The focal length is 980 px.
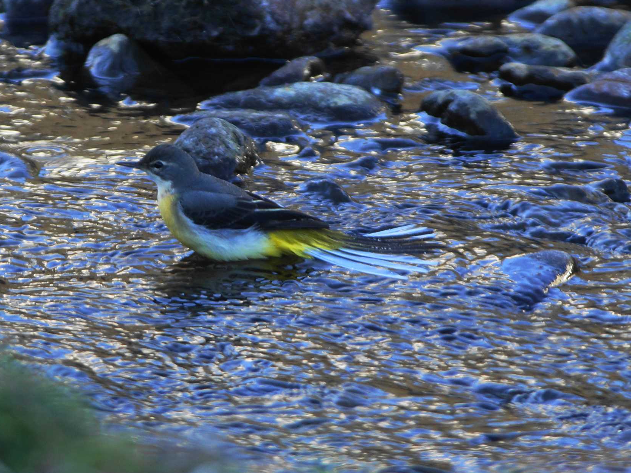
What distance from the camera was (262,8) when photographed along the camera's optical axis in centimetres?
1086

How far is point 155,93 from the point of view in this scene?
408 inches

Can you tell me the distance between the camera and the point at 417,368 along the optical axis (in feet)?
17.7

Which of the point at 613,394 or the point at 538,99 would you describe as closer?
the point at 613,394

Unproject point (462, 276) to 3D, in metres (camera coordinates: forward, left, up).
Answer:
(6.49, -0.98, -0.26)

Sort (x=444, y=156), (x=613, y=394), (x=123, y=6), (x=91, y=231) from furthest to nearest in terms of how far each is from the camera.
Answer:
(x=123, y=6) → (x=444, y=156) → (x=91, y=231) → (x=613, y=394)

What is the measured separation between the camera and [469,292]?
6252mm

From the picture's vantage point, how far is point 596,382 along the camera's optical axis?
205 inches

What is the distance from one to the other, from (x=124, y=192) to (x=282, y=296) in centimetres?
215

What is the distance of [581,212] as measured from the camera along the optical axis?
745 cm

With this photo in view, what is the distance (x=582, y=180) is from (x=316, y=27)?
434 cm

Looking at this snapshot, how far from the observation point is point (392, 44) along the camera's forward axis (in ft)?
39.0

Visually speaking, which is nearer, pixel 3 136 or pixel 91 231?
pixel 91 231

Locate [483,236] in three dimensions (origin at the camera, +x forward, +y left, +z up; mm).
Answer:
(7111, -1225, 0)

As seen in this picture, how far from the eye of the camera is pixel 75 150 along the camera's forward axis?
8.68m

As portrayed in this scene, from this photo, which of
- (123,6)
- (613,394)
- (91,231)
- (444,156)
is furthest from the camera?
(123,6)

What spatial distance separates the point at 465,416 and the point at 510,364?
0.61 m

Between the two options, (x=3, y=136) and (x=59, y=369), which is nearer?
(x=59, y=369)

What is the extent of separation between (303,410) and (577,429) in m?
1.36

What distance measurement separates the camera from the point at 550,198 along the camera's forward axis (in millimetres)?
7714

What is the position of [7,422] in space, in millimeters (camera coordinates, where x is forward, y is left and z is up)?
(1850, 584, -353)

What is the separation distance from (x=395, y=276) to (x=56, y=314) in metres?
2.21

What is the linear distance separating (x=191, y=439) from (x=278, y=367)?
2.88 metres
